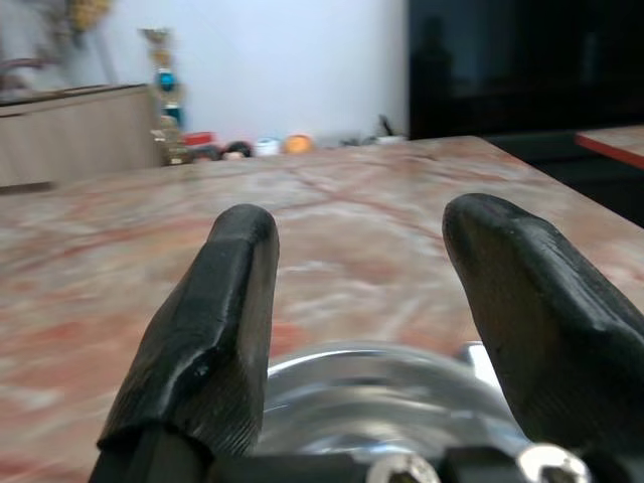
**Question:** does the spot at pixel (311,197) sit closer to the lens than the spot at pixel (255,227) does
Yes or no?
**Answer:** no

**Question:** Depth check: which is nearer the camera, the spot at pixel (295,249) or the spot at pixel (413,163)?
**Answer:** spot at pixel (295,249)

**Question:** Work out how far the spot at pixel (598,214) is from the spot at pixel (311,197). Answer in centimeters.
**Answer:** 45.9

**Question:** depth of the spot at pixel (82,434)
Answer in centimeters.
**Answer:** 23.1

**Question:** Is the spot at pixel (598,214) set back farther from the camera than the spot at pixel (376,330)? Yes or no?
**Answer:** yes

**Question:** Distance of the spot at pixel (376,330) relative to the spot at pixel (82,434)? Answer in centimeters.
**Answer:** 19.7

